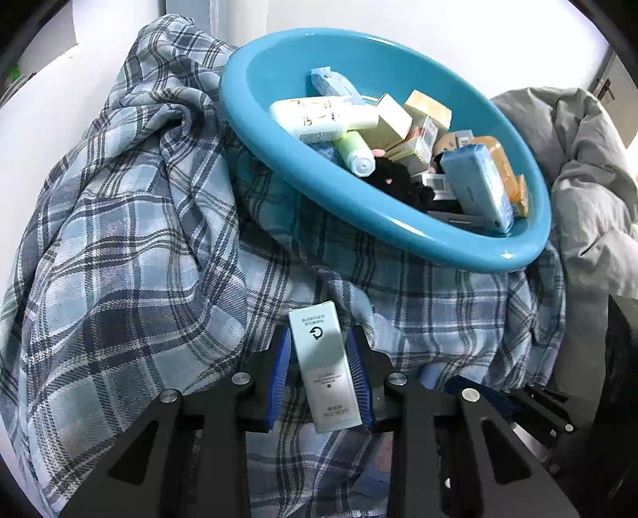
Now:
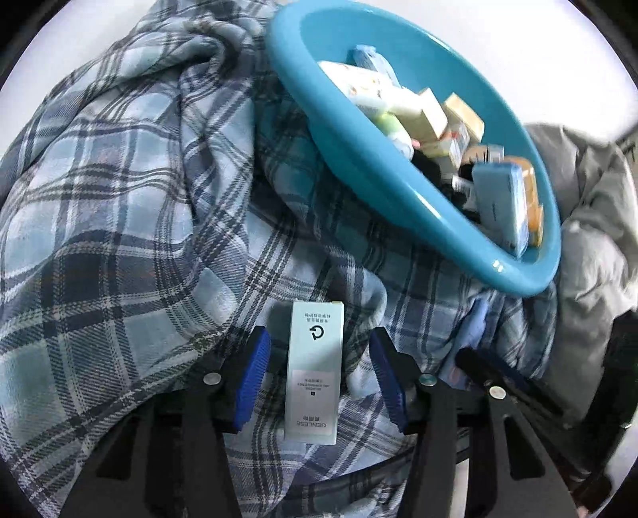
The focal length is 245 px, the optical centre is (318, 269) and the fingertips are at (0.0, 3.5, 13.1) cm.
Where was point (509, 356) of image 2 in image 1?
[523, 328]
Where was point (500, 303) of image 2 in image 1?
[505, 281]
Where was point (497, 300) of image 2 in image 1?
[501, 279]
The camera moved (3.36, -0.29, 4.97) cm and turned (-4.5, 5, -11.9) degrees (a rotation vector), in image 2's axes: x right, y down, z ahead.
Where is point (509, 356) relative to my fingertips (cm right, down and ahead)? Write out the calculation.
Match in image 1: (523, 328)
Lens distortion: too large to triangulate
Depth by eye ≈ 13.1 cm
Right of the camera ≈ 14.1 cm
Down from the camera ≈ 6.4 cm
Offset = (right, down, depth) - fingertips = (14.1, 6.4, 13.1) - (0.0, 3.5, 13.1) = (14.1, 2.9, 0.0) cm
Would closing now pinch that exact spot? no
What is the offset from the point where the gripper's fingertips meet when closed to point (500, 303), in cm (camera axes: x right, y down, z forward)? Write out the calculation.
Match in image 1: (505, 281)
Lens distortion: too large to triangulate
Depth by eye ≈ 15.2 cm
Right of the camera ≈ 14.2 cm
Down from the camera ≈ 2.7 cm
Offset = (right, down, depth) - fingertips = (14.2, 2.7, 15.2) - (0.0, 3.5, 13.1) = (14.2, -0.8, 2.1) cm
Would closing now pinch that exact spot? no
